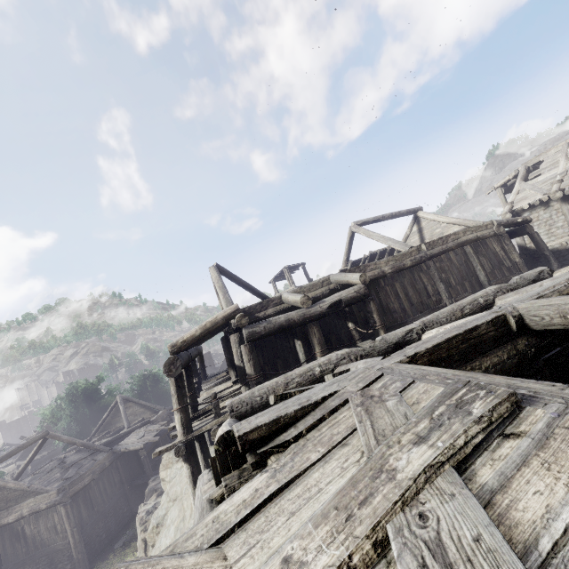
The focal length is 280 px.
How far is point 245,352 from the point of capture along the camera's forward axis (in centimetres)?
886

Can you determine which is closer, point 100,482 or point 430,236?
point 430,236

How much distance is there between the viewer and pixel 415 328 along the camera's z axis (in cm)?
620

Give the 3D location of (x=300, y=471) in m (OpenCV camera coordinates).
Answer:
(0.14, 1.58, 2.40)

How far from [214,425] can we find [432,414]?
7549 millimetres

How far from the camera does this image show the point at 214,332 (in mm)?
11312

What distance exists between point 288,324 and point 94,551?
21417mm

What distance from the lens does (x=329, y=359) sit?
571 centimetres

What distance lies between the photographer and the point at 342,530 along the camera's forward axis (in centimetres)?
161

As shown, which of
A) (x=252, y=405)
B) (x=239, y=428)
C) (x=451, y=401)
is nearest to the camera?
(x=451, y=401)

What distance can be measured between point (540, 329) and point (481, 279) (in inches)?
445

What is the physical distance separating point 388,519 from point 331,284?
1079cm

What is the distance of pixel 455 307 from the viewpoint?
6.60m

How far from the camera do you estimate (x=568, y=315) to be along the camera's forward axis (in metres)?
3.61

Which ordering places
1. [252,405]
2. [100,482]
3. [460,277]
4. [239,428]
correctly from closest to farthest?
[239,428] → [252,405] → [460,277] → [100,482]

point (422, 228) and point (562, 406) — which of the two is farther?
point (422, 228)

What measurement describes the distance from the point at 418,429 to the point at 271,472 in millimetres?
1433

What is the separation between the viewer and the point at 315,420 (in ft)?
9.93

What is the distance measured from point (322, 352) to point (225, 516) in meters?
7.08

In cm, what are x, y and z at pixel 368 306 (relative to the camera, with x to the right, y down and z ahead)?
(293, 76, 993)

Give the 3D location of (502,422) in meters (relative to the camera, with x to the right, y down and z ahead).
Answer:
(1.39, 0.88, 1.82)

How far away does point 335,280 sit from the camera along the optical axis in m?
11.7

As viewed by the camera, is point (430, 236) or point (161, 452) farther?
point (430, 236)
